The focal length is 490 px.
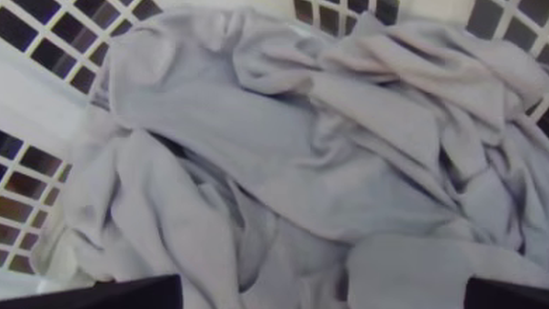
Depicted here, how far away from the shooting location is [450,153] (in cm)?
24.6

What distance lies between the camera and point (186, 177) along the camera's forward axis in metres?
0.25

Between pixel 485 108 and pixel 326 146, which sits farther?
pixel 326 146

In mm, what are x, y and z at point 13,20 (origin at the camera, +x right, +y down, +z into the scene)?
(-149, -76, 239)

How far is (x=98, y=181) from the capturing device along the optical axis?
0.895 ft

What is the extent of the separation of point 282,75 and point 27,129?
0.17m

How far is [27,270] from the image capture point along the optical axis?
13.53 inches

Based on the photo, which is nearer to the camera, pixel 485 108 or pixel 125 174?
pixel 485 108

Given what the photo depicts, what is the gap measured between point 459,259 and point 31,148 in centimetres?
27.5

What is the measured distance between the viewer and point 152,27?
1.009ft

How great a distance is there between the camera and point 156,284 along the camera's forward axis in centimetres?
9.7

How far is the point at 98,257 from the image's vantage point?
270mm

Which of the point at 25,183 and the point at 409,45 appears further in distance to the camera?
the point at 25,183

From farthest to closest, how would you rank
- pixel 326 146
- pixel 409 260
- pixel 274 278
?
1. pixel 326 146
2. pixel 274 278
3. pixel 409 260

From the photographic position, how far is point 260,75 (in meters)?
0.32

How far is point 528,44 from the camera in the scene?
21.1 centimetres

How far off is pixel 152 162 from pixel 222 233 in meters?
0.06

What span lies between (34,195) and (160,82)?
0.420ft

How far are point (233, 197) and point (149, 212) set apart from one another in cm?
4.7

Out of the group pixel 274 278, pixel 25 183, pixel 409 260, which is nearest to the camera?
pixel 409 260

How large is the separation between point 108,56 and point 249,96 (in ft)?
0.32

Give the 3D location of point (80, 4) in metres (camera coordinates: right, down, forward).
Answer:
(-0.119, -0.091, 0.269)

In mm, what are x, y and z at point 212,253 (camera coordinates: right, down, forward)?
(-31, 49, 239)
